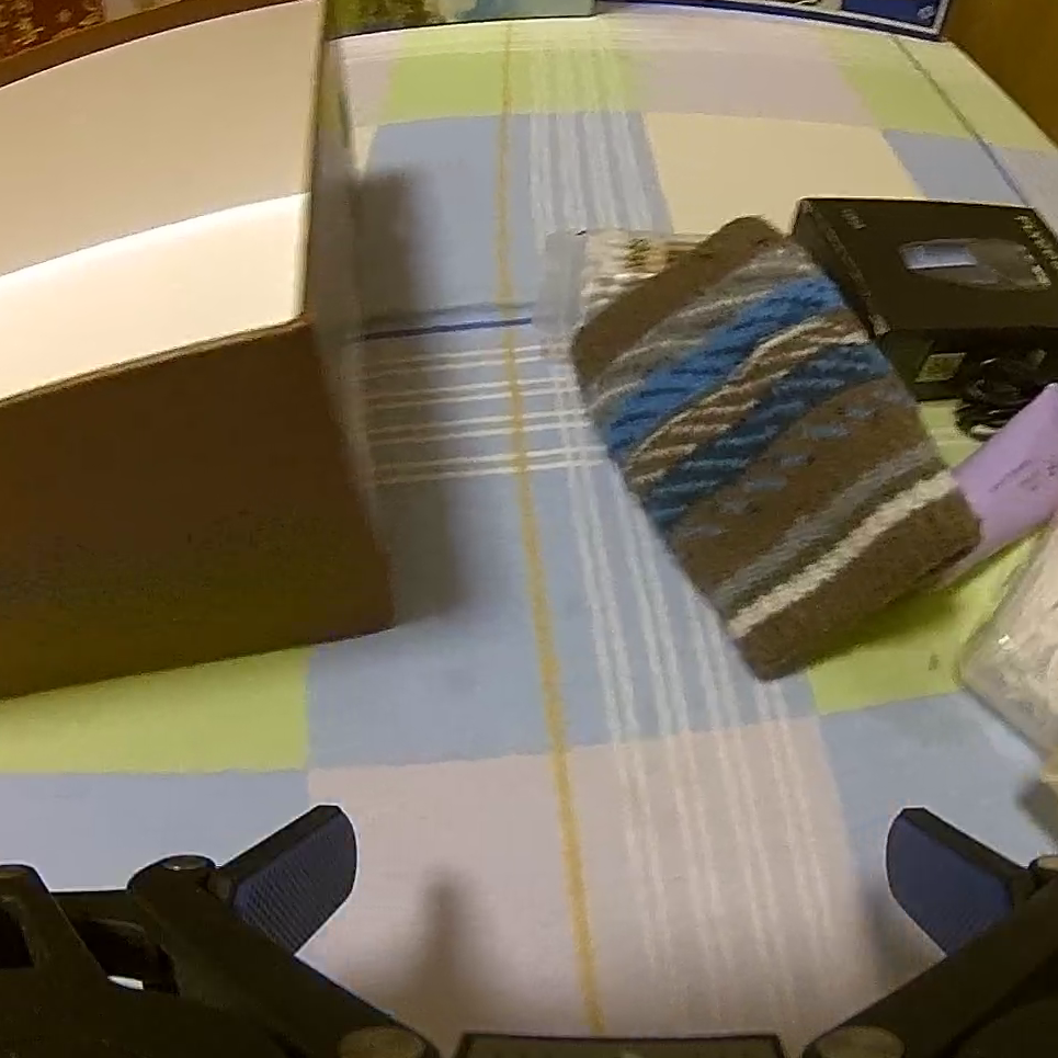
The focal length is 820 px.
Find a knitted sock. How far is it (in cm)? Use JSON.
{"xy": [773, 446], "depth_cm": 22.7}
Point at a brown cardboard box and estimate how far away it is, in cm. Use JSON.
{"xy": [60, 387], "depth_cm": 12.1}
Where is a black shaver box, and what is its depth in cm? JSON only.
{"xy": [950, 288], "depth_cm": 27.0}
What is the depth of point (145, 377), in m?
0.127
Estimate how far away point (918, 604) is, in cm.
25.1
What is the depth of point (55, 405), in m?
0.124
